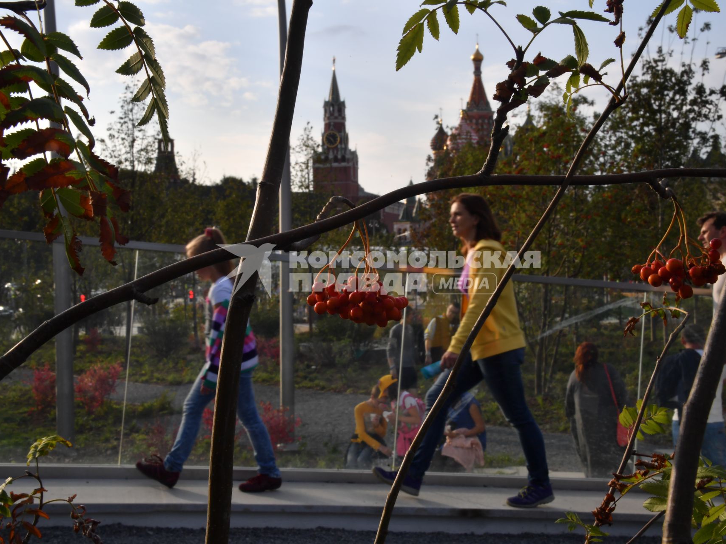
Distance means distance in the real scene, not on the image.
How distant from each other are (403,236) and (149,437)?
1863 cm

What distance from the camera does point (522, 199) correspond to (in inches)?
451

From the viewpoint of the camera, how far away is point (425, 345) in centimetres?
496

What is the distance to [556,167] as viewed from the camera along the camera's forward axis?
1161 cm

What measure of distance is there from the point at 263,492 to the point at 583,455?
81.5 inches

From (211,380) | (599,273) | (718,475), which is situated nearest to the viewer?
(718,475)

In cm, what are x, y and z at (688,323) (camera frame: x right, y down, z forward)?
(210, 33, 492)

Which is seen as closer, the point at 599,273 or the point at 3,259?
the point at 3,259

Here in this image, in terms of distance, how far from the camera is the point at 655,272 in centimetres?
161

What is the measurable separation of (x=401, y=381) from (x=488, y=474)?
81 centimetres

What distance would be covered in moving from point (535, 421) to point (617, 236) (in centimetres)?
831

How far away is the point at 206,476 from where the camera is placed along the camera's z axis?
4.81 metres

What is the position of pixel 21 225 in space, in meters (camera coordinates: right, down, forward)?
(-5.36, -0.73, 12.19)

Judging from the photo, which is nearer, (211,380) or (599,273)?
(211,380)

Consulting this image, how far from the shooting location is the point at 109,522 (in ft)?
13.5

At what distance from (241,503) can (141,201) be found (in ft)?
36.6

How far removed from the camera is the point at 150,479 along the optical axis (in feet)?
15.7

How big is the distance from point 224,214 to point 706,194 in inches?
433

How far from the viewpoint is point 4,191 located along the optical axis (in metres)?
0.96

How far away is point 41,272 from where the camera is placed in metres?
4.94

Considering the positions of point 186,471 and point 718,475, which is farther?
point 186,471

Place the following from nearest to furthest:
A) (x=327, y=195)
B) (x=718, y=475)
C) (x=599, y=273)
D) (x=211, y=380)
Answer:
(x=718, y=475) < (x=211, y=380) < (x=599, y=273) < (x=327, y=195)

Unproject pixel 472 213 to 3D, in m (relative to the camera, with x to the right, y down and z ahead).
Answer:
(0.63, -0.34, 4.46)
